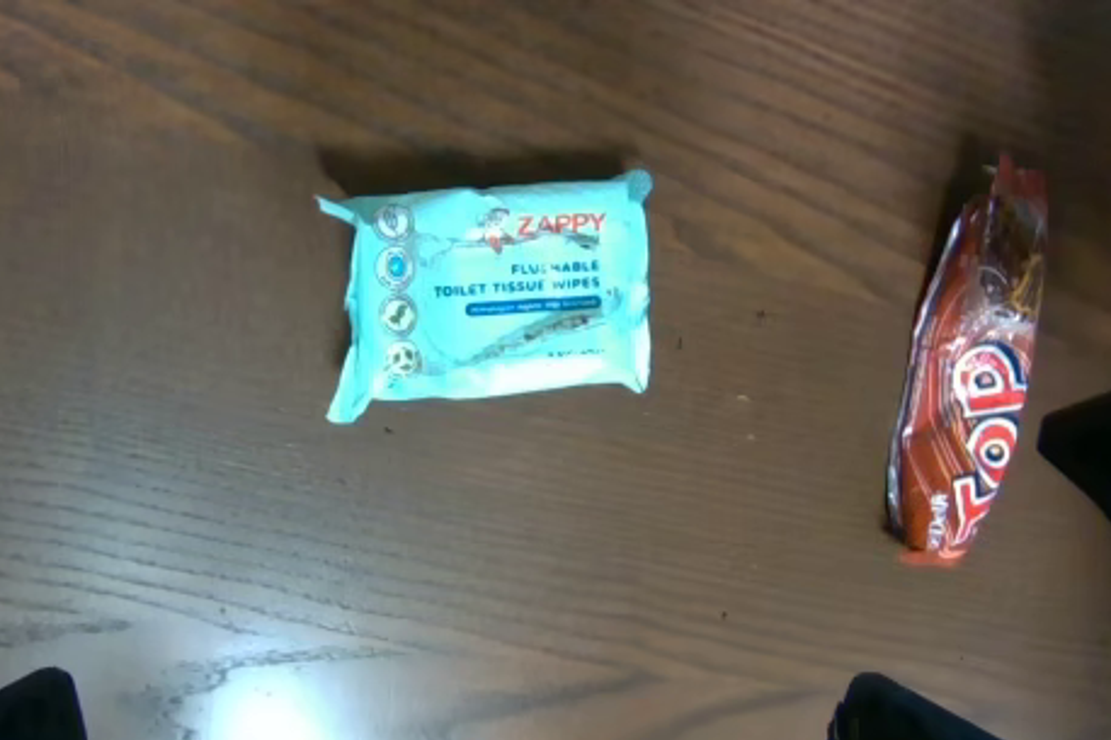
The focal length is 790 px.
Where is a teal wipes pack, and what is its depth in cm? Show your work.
Location: (491, 287)
Endpoints: (345, 309), (648, 283)
Size in the image = √((648 - 345)² + (309 - 283)²) = 304 px
True size ≈ 11.0 cm
Depth = focal length · true size / size in the image = 790 · 11.0 / 304 = 28.6 cm
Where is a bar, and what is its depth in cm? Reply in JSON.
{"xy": [973, 365], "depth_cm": 33.5}
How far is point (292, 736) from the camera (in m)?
0.319
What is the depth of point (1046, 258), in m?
0.355
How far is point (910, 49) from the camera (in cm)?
32.4
